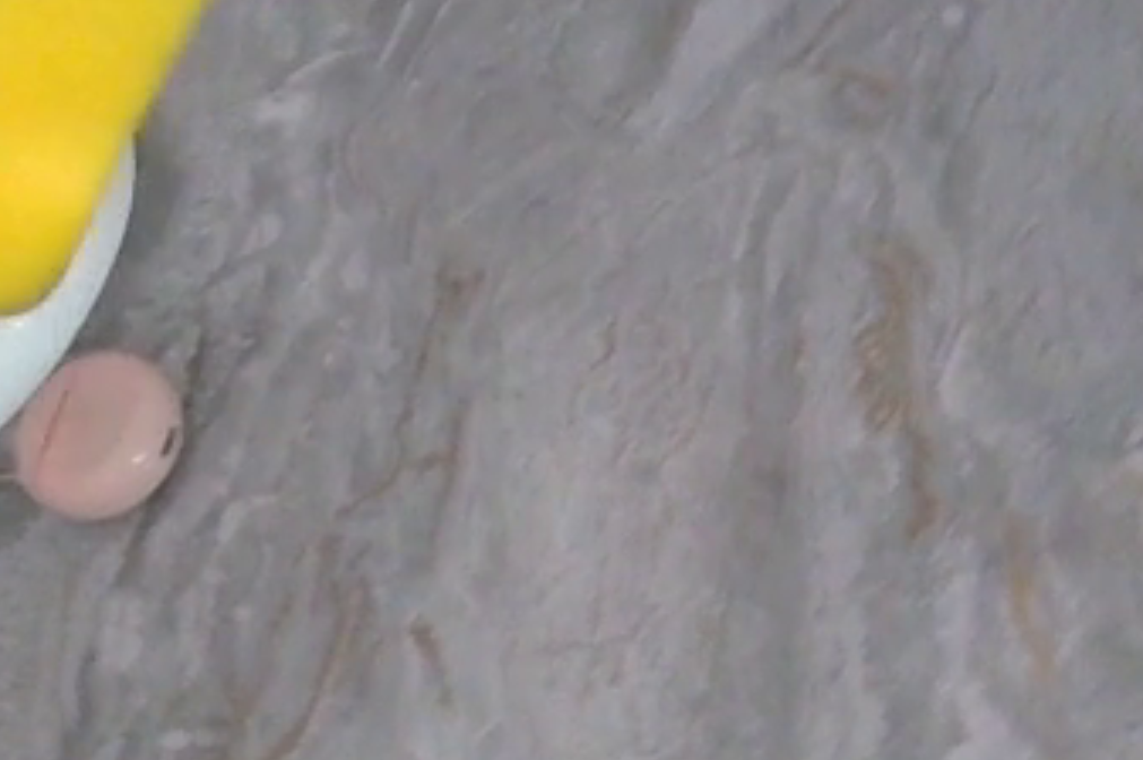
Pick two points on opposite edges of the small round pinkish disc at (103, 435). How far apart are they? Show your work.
Real span ≈ 4.9 cm
Edges: (37, 502), (164, 374)
Span in the image = √((164 - 37)² + (502 - 374)²) = 180 px
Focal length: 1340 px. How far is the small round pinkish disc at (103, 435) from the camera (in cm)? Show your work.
Distance = focal length × real span / span in the image = 1340 × 4.9 / 180 = 36.5 cm
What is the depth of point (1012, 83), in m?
0.319
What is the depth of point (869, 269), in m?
0.315
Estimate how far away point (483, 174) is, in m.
0.372
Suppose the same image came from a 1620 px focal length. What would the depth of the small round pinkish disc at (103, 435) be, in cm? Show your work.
Distance = focal length × real span / span in the image = 1620 × 4.9 / 180 = 44.1 cm
